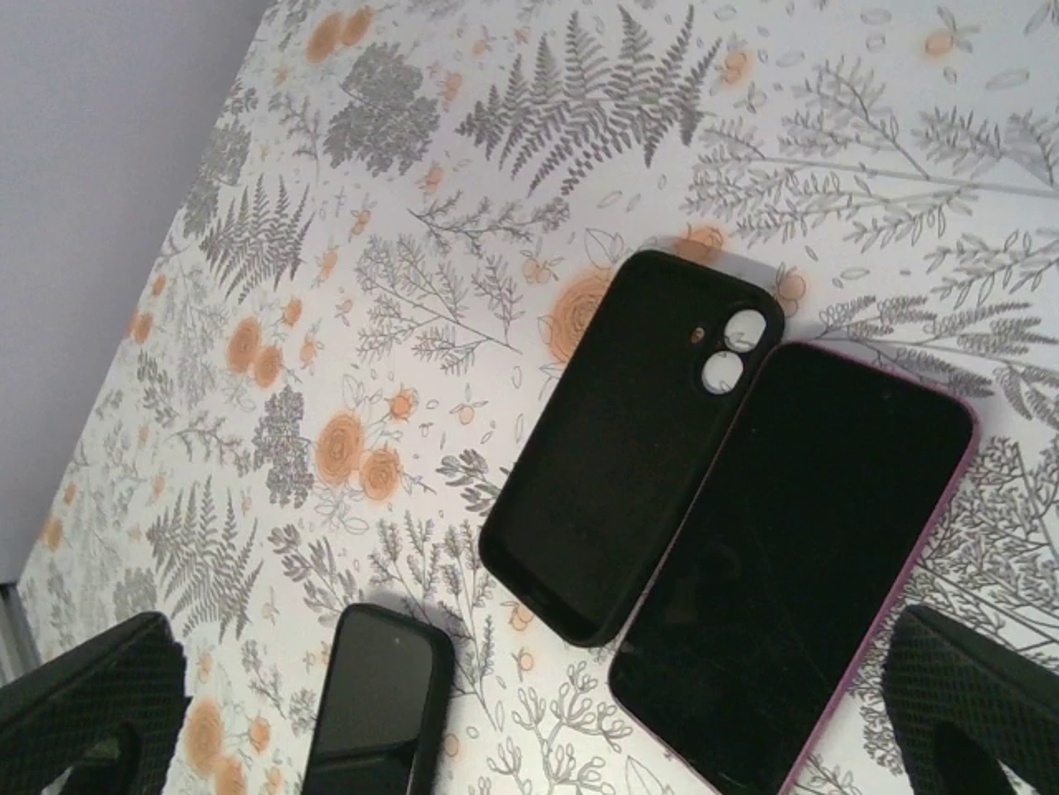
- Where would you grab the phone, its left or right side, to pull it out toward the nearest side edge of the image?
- right
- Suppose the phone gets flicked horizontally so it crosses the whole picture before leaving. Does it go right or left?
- left
